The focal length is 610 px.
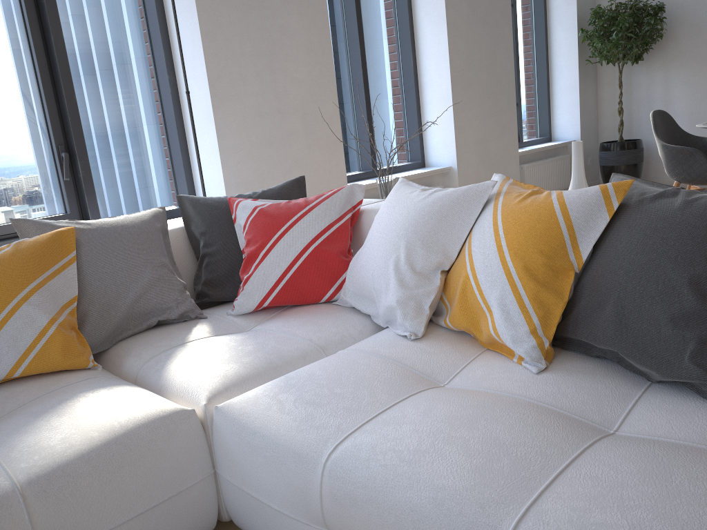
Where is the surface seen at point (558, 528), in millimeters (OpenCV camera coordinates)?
(308, 395, 918)

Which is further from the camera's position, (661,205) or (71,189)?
(71,189)

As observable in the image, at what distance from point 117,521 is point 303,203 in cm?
124

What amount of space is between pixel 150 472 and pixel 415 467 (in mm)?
660

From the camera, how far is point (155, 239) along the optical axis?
7.17 feet

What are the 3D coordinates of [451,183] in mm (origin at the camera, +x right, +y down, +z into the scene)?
(847, -699, 5274)

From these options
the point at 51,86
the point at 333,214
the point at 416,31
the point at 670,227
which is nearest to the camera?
the point at 670,227

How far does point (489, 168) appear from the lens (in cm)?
554

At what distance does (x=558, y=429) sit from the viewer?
117 centimetres

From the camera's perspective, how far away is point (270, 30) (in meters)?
3.75

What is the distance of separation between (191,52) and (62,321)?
7.27 ft

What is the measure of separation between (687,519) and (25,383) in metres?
1.62

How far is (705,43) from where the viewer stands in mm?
6075

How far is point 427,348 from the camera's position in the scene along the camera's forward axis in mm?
1639

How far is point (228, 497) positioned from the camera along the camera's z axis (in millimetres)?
1519

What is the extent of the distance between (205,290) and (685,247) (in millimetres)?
1631

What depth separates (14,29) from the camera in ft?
10.5

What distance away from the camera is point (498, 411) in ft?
4.11

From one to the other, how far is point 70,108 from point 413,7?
3029 millimetres

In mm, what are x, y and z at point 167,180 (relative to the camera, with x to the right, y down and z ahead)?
(-1171, -532, 3853)

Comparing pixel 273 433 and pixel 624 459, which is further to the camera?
pixel 273 433

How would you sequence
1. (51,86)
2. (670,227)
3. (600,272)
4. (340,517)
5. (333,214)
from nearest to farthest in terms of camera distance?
(340,517) < (670,227) < (600,272) < (333,214) < (51,86)

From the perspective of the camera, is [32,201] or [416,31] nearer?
[32,201]
